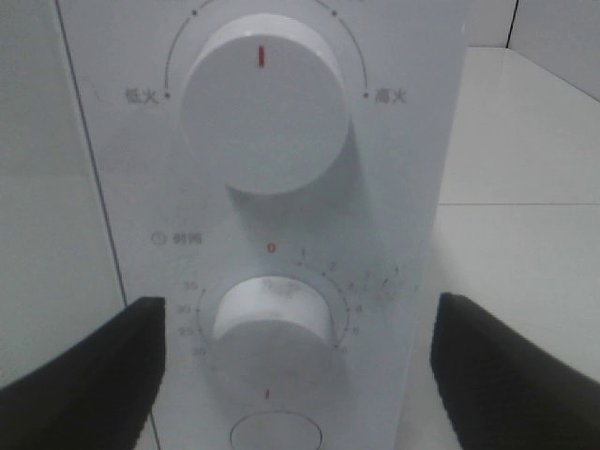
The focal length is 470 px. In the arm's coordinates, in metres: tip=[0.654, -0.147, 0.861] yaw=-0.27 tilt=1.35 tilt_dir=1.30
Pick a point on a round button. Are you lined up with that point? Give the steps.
Round button: pixel (274, 434)
Spot straight below the gripper: (295, 409)
Gap right in the image ≈ -0.006 m
Gap up in the image ≈ 0.018 m, after correcting for the viewing angle (in raw pixels, the point is below the landing spot)
Image right, in the arm's axes = (cos(yaw), sin(yaw)) = (cos(-0.27), sin(-0.27)) = (0.964, -0.267)
Image up, in the arm's axes = (-sin(yaw), cos(yaw)) = (0.267, 0.964)
Move = gap right * image right + gap up * image up = -0.006 * (0.964, -0.267) + 0.018 * (0.267, 0.964) = (-0.001, 0.019) m
Goal = tip + move = (0.654, -0.147) + (-0.001, 0.019) = (0.653, -0.128) m
Length of the move = sqrt((-0.001)^2 + 0.019^2) = 0.019 m
Lined up (within 0.02 m)? 0.019 < 0.02, so yes
